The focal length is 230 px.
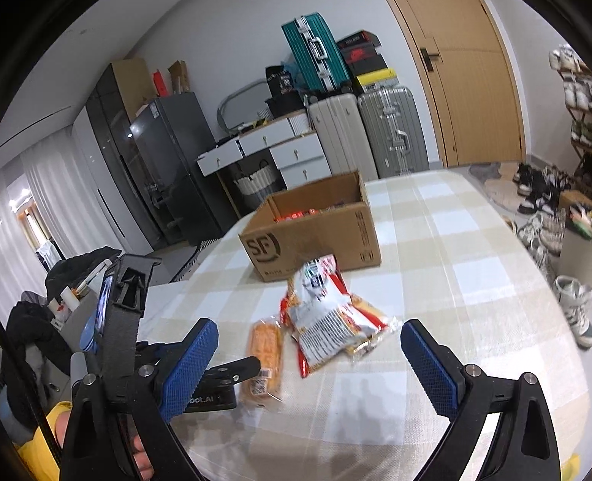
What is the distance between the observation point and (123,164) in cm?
184.4

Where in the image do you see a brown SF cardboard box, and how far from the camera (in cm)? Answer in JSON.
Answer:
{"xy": [314, 234], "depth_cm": 33.2}

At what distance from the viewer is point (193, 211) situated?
1.911 metres

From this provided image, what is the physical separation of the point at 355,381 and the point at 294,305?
0.366ft

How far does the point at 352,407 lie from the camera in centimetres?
17.8

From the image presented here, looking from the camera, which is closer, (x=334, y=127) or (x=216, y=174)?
(x=334, y=127)

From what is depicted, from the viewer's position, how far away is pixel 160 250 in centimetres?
246.7

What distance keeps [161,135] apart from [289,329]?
1.924 m

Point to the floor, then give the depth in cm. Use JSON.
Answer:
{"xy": [499, 192], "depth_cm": 109.6}

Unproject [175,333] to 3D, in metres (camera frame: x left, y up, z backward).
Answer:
(0.238, -0.174, -0.386)

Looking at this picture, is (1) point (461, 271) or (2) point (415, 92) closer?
(1) point (461, 271)

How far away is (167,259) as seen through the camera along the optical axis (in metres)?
2.277

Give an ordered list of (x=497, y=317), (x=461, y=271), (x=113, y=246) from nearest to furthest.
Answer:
(x=497, y=317) < (x=461, y=271) < (x=113, y=246)

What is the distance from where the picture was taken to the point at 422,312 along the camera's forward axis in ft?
0.775

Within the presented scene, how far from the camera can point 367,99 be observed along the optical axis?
3.913 feet

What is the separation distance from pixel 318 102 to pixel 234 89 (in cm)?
88.3

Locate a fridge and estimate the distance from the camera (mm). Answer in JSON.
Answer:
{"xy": [165, 165], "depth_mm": 1710}

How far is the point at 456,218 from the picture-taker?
1.152 ft

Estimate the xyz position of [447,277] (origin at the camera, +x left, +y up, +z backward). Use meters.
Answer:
(-0.201, -0.046, -0.261)

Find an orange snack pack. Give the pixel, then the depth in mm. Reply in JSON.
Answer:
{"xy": [265, 347], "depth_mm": 243}

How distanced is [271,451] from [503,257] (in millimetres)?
384
